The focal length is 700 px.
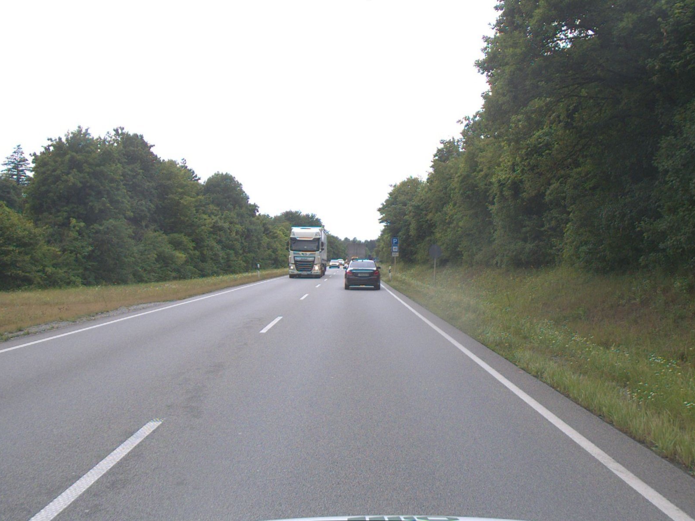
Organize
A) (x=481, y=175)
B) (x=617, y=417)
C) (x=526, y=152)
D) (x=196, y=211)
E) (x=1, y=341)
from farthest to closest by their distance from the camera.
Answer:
(x=196, y=211)
(x=481, y=175)
(x=526, y=152)
(x=1, y=341)
(x=617, y=417)

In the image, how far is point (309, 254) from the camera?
57446 millimetres

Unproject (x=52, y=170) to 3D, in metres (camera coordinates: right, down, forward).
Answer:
(-21.15, -6.12, 50.86)

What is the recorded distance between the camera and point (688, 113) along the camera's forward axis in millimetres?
13484

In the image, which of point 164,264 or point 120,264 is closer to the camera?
point 120,264

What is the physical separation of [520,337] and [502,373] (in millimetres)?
3661

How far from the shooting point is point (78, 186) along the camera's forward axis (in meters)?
49.9

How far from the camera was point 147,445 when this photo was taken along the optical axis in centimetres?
579

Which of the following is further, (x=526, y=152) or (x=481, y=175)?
(x=481, y=175)

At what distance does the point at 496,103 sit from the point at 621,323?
623cm

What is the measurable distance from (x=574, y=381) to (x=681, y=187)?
28.0 ft

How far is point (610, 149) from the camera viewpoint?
799 inches

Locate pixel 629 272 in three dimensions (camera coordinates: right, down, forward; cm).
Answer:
(765, 32, 1881)

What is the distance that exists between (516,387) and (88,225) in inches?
1878

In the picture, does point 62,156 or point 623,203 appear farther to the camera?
point 62,156

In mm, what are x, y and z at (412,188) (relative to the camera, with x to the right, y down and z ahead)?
(7312, -7811, 79241)

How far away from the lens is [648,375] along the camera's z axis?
8038mm

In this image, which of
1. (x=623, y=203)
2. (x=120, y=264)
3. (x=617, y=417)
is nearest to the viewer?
(x=617, y=417)

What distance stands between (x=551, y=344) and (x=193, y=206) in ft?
204

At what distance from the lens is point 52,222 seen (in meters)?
49.2

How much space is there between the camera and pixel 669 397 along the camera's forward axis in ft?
24.2

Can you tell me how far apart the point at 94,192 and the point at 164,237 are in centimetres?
1506

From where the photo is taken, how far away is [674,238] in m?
13.7
